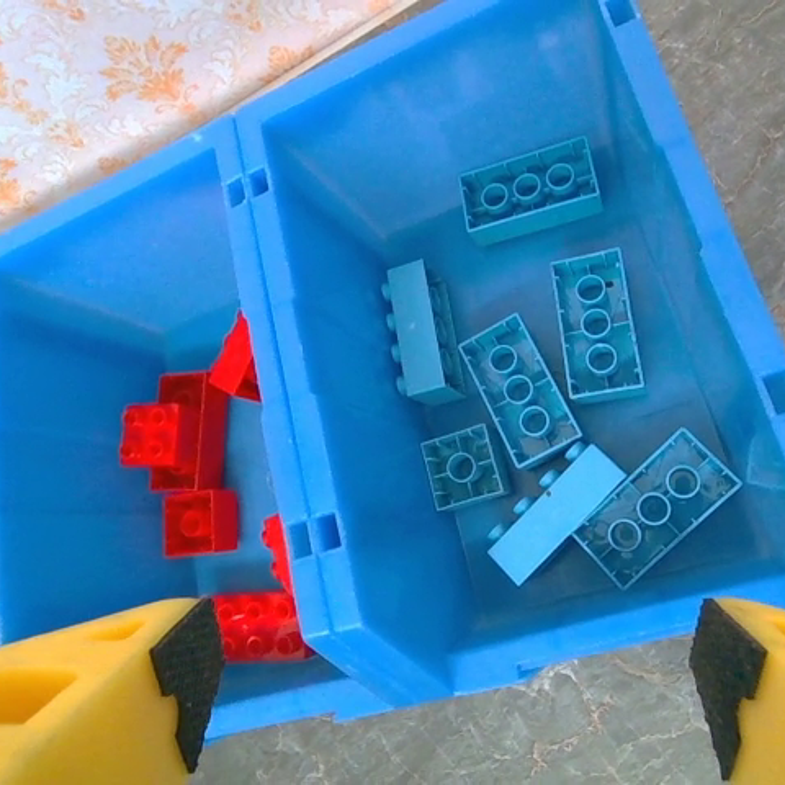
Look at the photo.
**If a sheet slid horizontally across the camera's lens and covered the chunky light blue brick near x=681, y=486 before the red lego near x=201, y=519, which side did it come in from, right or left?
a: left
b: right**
b

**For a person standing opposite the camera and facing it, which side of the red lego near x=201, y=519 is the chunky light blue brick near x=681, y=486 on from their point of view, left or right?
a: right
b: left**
b

